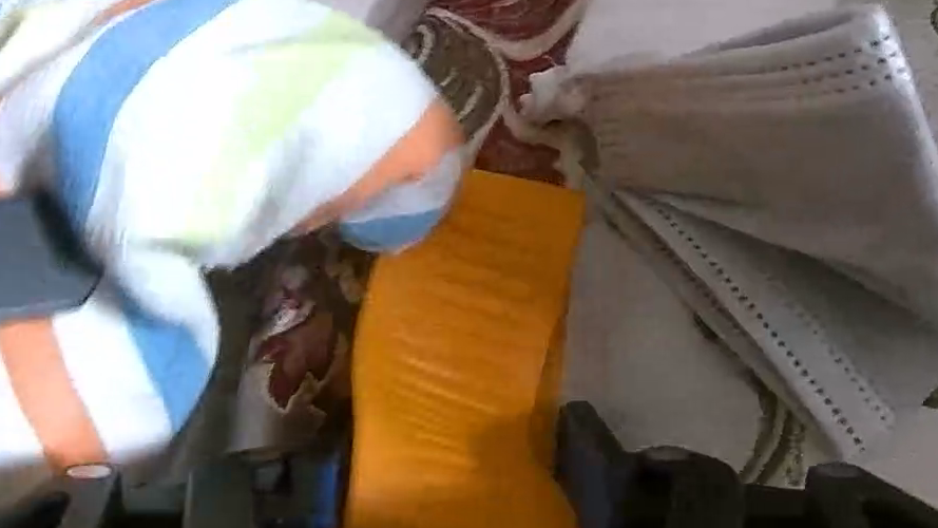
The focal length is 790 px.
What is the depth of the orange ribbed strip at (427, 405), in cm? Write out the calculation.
True size ~ 3.4 cm
Edges: (352, 405), (557, 405)
Size in the image = 557 - 352 = 205 px
Depth = focal length * true size / size in the image = 790 * 3.4 / 205 = 13.1 cm
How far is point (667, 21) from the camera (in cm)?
17.5
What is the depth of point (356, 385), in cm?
12.4
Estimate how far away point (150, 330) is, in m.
0.117
